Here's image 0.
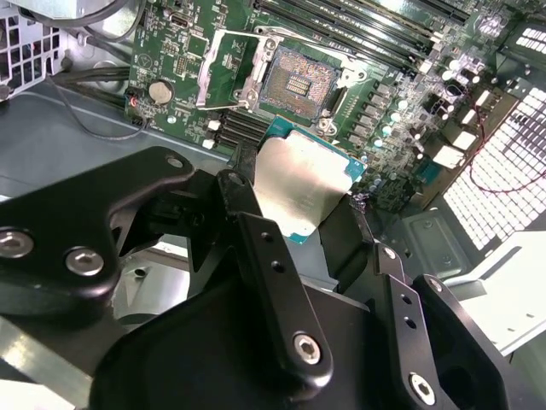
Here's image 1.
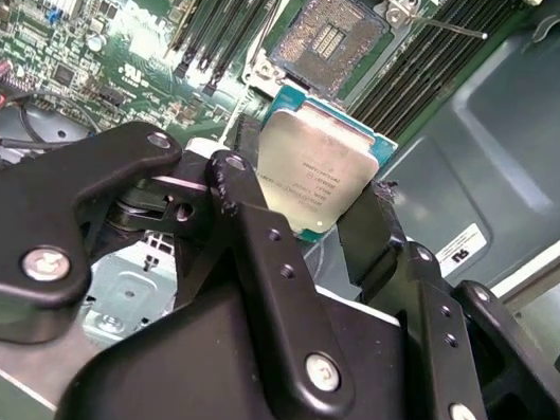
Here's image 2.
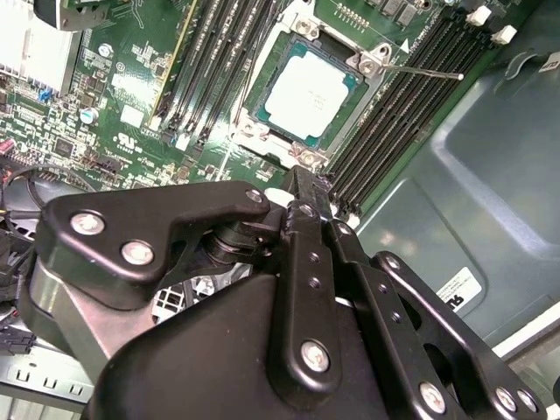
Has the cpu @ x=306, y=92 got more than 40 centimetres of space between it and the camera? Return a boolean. False
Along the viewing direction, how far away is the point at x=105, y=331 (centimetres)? 6.3 centimetres
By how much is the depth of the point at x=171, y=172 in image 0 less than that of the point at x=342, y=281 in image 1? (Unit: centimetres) 19.5 centimetres
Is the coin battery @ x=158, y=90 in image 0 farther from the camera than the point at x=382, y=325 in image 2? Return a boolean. True
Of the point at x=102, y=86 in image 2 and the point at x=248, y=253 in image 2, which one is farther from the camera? The point at x=102, y=86 in image 2
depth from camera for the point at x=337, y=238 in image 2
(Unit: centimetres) 12.1 centimetres
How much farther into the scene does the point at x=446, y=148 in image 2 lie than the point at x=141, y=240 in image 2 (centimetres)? 15.7 centimetres
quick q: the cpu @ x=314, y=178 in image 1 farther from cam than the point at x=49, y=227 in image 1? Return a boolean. True
